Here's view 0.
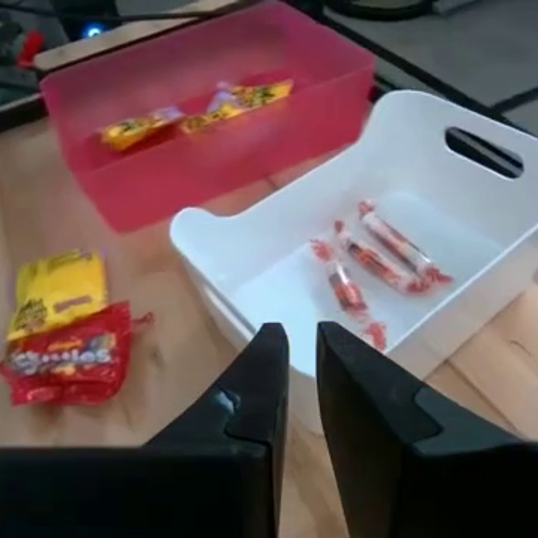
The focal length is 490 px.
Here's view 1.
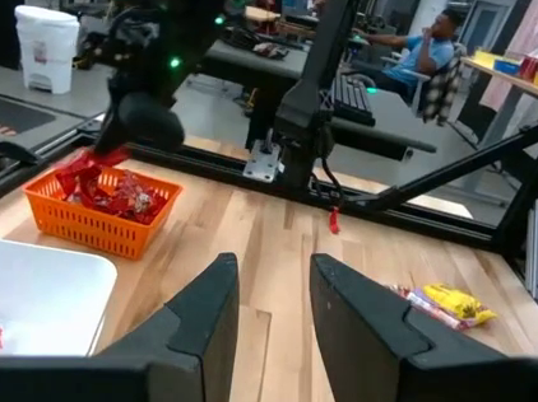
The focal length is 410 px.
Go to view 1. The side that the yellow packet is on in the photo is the right.
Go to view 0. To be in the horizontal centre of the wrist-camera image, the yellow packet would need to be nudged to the right.
